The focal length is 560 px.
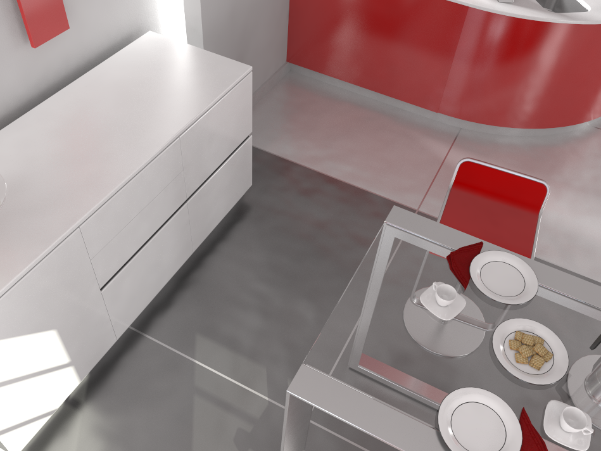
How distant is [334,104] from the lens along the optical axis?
4.08 metres

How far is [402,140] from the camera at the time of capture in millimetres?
3838

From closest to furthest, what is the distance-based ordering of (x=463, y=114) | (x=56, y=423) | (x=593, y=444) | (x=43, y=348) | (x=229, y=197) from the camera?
1. (x=593, y=444)
2. (x=43, y=348)
3. (x=56, y=423)
4. (x=229, y=197)
5. (x=463, y=114)

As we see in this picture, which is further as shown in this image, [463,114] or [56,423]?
[463,114]

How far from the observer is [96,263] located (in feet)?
7.14

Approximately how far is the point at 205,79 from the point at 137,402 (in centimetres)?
149

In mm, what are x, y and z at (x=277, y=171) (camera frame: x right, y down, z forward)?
(-147, -337, 3540)

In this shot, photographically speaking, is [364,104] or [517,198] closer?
[517,198]

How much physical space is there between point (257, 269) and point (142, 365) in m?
0.77

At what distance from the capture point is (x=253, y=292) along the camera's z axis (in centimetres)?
290

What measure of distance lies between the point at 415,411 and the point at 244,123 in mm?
1857

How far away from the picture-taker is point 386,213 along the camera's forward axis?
132 inches

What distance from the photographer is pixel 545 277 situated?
5.87 ft

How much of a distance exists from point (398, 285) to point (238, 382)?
114 centimetres

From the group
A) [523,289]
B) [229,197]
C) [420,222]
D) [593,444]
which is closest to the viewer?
[593,444]

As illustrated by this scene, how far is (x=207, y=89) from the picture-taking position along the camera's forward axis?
8.45 ft

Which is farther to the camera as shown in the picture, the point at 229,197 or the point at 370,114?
the point at 370,114

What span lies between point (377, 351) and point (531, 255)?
97cm

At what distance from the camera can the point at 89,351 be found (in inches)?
93.5

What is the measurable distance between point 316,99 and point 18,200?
250 cm

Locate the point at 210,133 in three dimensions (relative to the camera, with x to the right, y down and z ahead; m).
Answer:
(-0.42, -0.42, 2.61)

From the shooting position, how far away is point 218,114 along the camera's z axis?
2607 millimetres

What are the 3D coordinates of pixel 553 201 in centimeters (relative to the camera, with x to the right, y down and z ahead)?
(159, -15, 352)
